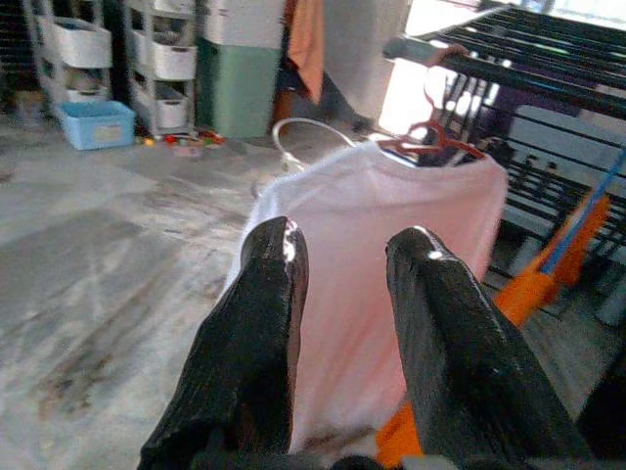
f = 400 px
From the lens, the point at x=471, y=171 is about 19.9 in away.
Of the point at x=448, y=332 and the point at x=115, y=353, the more remote from the camera is the point at x=115, y=353.
The z-distance from the camera to the point at x=125, y=313 is 44.0 in.
